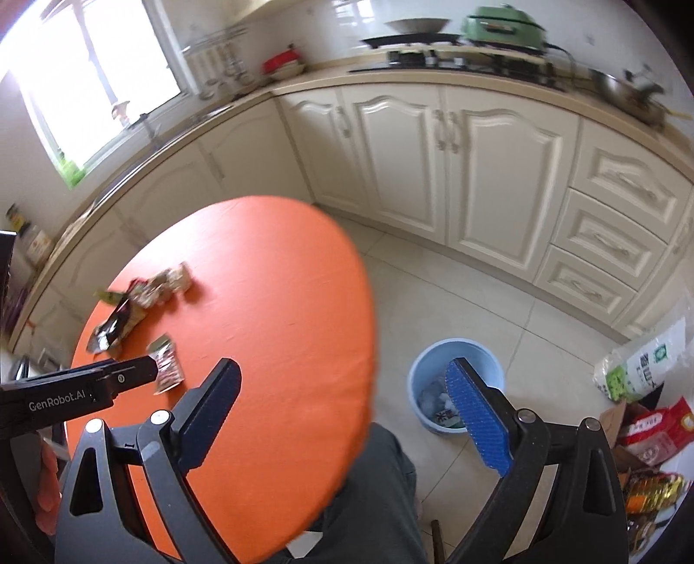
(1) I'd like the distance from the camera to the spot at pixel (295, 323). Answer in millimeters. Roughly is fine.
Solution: Approximately 238 mm.
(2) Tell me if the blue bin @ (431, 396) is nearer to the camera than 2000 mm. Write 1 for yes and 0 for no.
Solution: 1
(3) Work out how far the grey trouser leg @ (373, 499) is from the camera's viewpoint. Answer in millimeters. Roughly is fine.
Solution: The camera is 287 mm from the grey trouser leg @ (373, 499).
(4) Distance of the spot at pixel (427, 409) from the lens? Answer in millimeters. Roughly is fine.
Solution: Around 726 mm.
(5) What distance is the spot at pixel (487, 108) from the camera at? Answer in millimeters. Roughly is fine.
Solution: The depth is 514 mm.
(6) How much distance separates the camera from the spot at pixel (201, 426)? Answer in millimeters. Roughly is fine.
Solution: Around 70 mm.
